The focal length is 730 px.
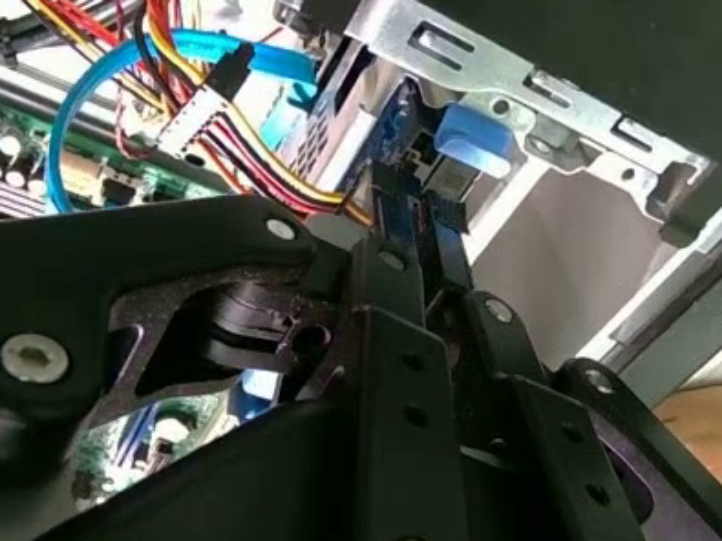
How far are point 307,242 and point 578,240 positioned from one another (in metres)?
0.16

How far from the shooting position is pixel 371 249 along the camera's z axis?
119 millimetres

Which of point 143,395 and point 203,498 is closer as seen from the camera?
point 203,498

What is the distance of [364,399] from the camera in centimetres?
8.2

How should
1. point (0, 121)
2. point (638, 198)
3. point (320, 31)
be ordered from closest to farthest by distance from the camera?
point (638, 198)
point (320, 31)
point (0, 121)

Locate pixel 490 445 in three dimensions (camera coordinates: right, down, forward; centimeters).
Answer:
(1.8, 2.4, 10.1)

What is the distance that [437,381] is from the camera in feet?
0.30

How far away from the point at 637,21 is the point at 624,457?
7.7cm

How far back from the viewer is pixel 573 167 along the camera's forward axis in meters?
0.17

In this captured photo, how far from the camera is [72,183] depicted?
1.024ft

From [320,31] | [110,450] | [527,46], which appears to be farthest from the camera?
[110,450]

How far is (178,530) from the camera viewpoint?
0.211 ft

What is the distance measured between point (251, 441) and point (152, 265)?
0.083 ft

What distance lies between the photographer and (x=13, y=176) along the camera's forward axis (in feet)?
1.01

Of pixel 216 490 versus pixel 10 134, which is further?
pixel 10 134

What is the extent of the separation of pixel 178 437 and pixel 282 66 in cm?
29.0

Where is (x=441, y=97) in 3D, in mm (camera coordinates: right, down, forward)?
(17, -37, 156)

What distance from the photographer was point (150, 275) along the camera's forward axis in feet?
0.28

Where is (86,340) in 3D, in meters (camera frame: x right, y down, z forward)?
(-0.027, 0.007, 0.073)

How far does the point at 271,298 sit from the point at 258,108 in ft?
0.73

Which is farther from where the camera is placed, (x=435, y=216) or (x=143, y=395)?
(x=435, y=216)

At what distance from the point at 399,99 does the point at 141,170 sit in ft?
0.63

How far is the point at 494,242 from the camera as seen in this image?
30.5 cm
